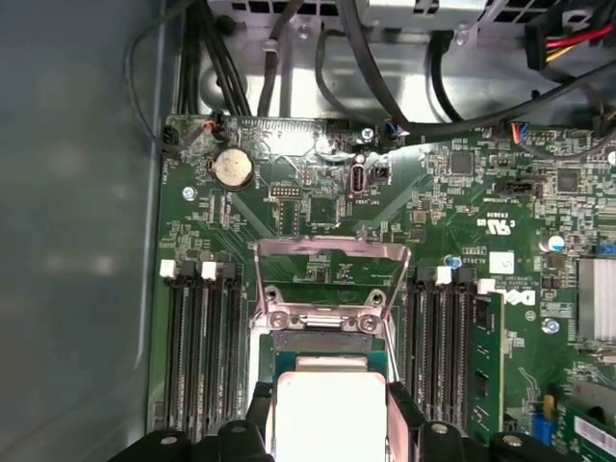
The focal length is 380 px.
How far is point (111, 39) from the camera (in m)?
0.15
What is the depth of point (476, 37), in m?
0.22
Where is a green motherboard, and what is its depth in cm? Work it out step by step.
Position in the image: (497, 225)
Edges: (160, 276), (579, 286)
Span in the image = √((579 - 160)² + (286 - 276)²) = 419 px
Actual span ≈ 21.8 cm
Depth = focal length × actual span / span in the image = 380 × 21.8 / 419 = 19.8 cm
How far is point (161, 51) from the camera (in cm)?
20.3
